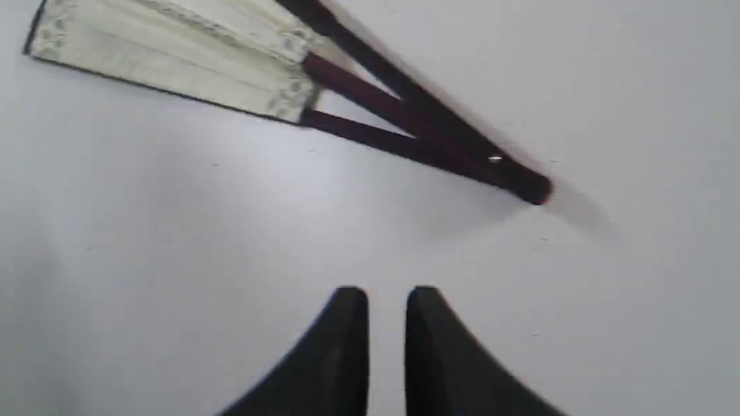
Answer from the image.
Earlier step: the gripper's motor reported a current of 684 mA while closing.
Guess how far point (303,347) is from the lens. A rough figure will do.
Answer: 9 cm.
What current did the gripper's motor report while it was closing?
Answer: 684 mA
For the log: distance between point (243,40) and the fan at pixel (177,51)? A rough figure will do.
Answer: 4 cm.
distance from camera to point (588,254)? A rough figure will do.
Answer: 28 cm.
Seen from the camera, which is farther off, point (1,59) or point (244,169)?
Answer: Point (1,59).
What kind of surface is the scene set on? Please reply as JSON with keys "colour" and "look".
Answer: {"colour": "white or pale grey", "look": "plain and flat with a few small dark marks"}
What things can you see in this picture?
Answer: A partly opened folding fan with dark ribs and a pale patterned leaf, plus two dark gripper fingers at the bottom edge.
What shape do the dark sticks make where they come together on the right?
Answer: They make a narrow V shape, meeting at a rounded end.
